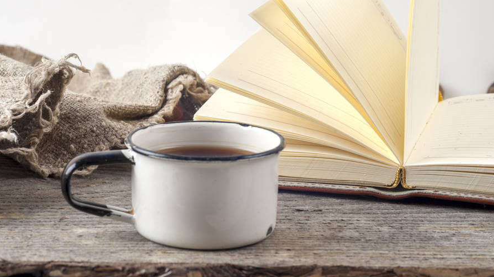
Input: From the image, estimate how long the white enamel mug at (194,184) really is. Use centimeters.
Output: 10.9
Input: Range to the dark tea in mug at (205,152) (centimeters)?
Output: 49.2
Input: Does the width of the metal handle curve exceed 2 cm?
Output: yes
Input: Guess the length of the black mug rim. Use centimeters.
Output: 8.0
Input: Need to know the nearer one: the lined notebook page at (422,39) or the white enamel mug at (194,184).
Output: white enamel mug
